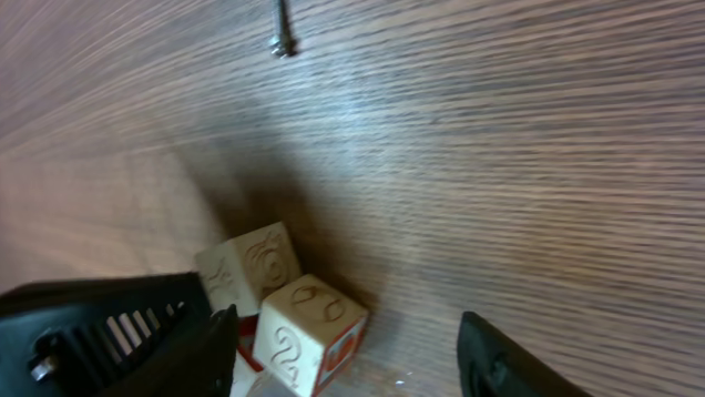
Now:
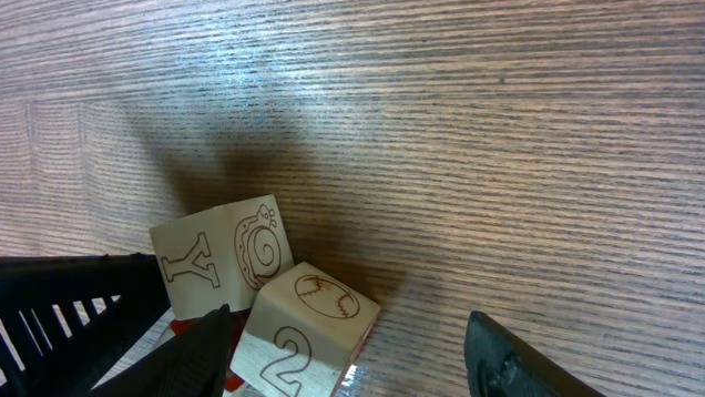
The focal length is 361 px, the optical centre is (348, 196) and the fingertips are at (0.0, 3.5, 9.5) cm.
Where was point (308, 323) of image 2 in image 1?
[296, 325]
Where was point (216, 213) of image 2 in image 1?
[232, 243]
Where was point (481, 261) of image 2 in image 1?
[438, 274]
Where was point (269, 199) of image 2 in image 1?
[278, 225]
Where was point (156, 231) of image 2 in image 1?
[199, 256]
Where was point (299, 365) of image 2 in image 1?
[294, 356]
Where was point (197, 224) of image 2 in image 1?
[222, 251]
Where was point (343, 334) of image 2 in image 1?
[323, 334]
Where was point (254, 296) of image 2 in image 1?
[260, 305]
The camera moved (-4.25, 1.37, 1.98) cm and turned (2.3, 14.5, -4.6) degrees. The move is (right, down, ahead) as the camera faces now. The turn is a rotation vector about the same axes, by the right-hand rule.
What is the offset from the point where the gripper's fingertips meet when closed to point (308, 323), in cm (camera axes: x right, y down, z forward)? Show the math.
Same point in image 1: (296, 325)
Lens distortion: small
With the camera's turn undone = (296, 325) rotated by (-2.3, -14.5, 4.6) degrees = (183, 343)
Disparity in x = 183 - 308 = -125 px
Pixels from centre = 183 - 348 = -165 px
Depth = (focal length * move right - pixels from centre * move ahead) / disparity = (361 * (-4.25) - (-165) * 1.98) / (-125) = (-1534.25 - (-326.7)) / (-125) = -1207.55 / (-125) = 9.7 cm
Right of the camera = (x - centre x) * depth / focal length = (308 - 348) * 9.7 / 361 = -1.1 cm
Down from the camera = (y - centre y) * depth / focal length = (323 - 196) * 9.7 / 361 = 3.4 cm
Offset = (right, down, depth) - fingertips = (-1.1, 3.4, 9.7) - (0.0, 3.5, 9.5) = (-1.1, -0.1, 0.2) cm
Between the fingers? yes
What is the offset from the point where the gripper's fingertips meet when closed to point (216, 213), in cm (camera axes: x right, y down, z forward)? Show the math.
Same point in image 1: (232, 243)
Lens distortion: small
With the camera's turn undone = (232, 243) rotated by (-2.3, -14.5, 4.6) degrees = (114, 250)
Disparity in x = 114 - 216 = -102 px
Pixels from centre = 114 - 348 = -234 px
Depth = (focal length * move right - pixels from centre * move ahead) / disparity = (361 * (-4.25) - (-234) * 1.98) / (-102) = (-1534.25 - (-463.32)) / (-102) = -1070.93 / (-102) = 10.5 cm
Right of the camera = (x - centre x) * depth / focal length = (216 - 348) * 10.5 / 361 = -3.8 cm
Down from the camera = (y - centre y) * depth / focal length = (213 - 196) * 10.5 / 361 = 0.5 cm
Offset = (right, down, depth) - fingertips = (-3.8, 0.5, 10.5) - (0.0, 3.5, 9.5) = (-3.8, -3.0, 1.0) cm
Between the fingers? no
